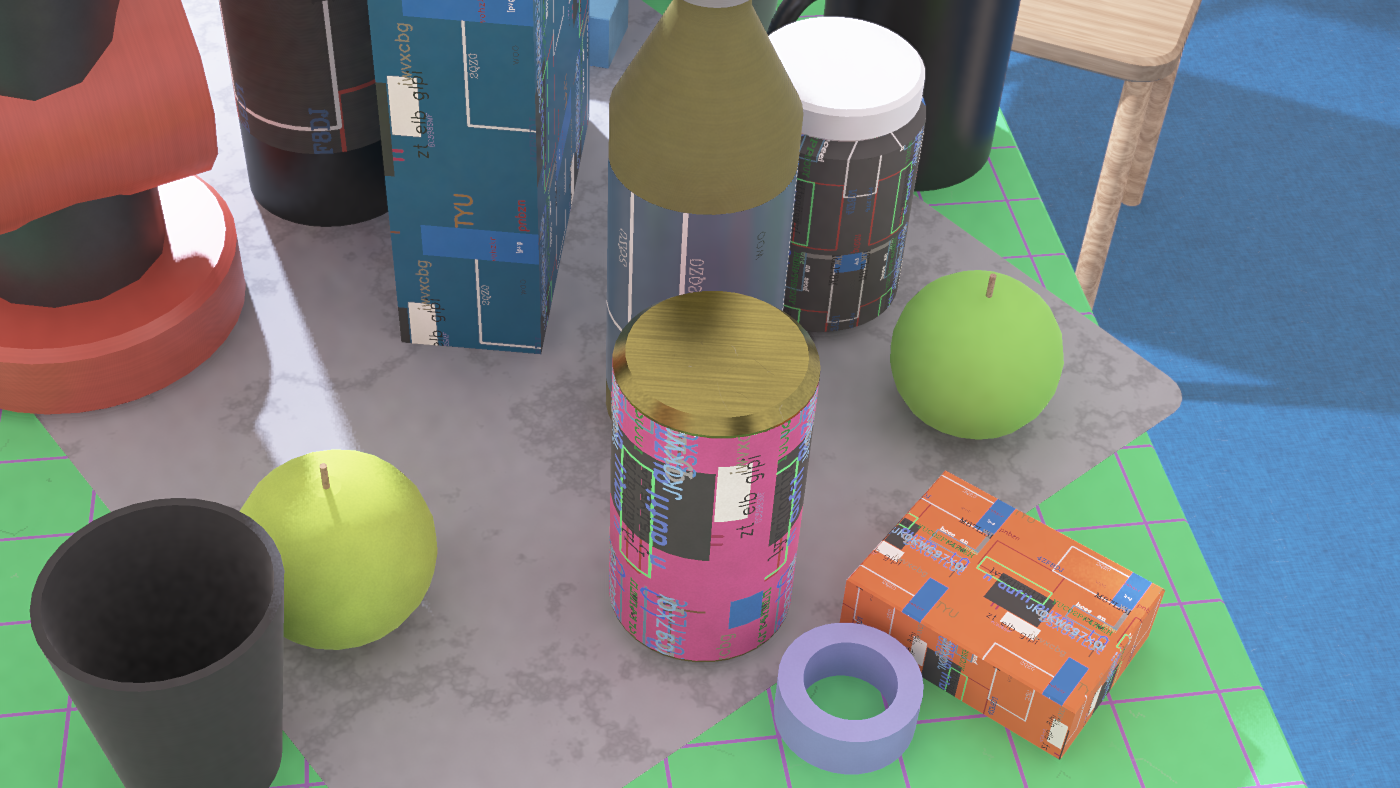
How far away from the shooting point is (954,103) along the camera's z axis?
79.0 cm

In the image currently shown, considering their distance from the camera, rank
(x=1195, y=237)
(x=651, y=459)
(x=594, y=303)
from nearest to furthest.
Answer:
(x=651, y=459) < (x=594, y=303) < (x=1195, y=237)

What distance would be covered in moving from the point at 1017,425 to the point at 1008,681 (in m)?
0.125

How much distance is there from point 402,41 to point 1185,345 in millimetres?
1651

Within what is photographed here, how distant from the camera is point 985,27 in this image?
767 millimetres

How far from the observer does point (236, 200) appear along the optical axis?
795 millimetres

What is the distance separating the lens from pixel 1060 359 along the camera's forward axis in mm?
686

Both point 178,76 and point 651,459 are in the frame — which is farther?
point 178,76

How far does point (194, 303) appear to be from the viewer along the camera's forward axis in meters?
0.698

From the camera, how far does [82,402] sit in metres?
0.690

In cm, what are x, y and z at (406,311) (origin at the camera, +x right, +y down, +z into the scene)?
(-11.9, -3.3, 72.1)

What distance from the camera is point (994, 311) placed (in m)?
0.673

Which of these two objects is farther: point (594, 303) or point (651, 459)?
point (594, 303)

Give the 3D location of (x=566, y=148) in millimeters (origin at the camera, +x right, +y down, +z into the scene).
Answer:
(-57, -105, 761)

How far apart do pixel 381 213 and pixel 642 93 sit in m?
0.231

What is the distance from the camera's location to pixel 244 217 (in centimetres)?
78.7

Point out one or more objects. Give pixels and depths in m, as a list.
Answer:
- box (1004, 611): 0.613 m
- jar (850, 167): 0.682 m

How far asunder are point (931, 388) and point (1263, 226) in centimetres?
175.6
